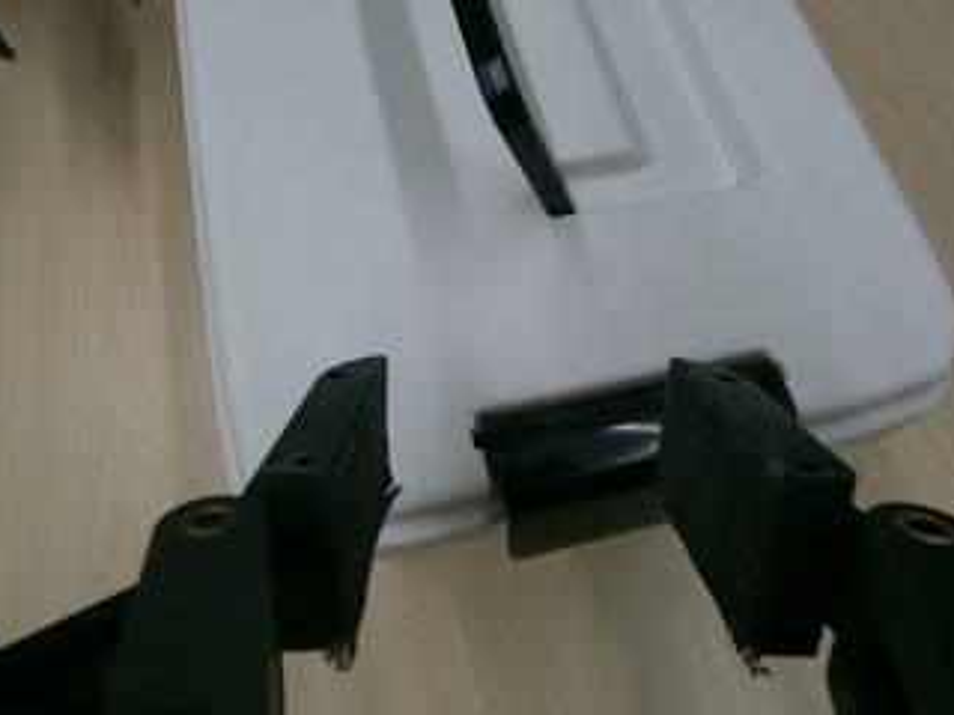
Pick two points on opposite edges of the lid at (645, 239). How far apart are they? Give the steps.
Actual size ≈ 17.7 cm
Opposite edges: (205, 285), (911, 212)
Apparent size = √((911 − 205)² + (285 − 212)²) = 710 px
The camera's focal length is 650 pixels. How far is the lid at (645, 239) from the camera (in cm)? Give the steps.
Distance from the camera = focal length × actual size / apparent size = 650 × 17.7 / 710 = 16.2 cm
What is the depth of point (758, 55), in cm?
18.5
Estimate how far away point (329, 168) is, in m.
0.166
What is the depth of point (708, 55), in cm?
18.6
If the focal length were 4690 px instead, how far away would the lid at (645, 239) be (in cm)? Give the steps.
Distance from the camera = focal length × actual size / apparent size = 4690 × 17.7 / 710 = 116.9 cm
